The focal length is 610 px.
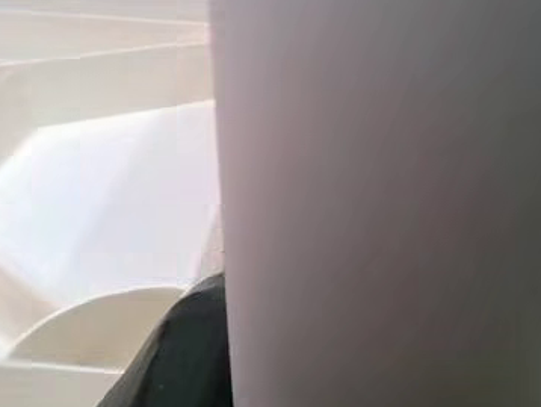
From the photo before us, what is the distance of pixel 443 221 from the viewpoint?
0.051 m

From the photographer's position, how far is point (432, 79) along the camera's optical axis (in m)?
0.046

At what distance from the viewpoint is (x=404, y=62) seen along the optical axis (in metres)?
0.046

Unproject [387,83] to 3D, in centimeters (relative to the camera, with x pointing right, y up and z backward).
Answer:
(0.9, 0.9, -4.7)

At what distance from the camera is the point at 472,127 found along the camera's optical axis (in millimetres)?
47

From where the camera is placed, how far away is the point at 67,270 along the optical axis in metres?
0.185

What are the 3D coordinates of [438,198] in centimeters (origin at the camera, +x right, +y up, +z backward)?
(1.4, 0.0, -5.0)

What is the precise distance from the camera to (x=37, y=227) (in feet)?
0.684

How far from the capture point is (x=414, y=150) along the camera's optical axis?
0.049m

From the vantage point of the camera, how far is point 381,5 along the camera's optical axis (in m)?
0.045

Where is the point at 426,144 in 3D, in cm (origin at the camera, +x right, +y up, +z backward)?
(1.3, 0.5, -4.9)

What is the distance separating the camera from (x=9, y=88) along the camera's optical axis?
27.8cm
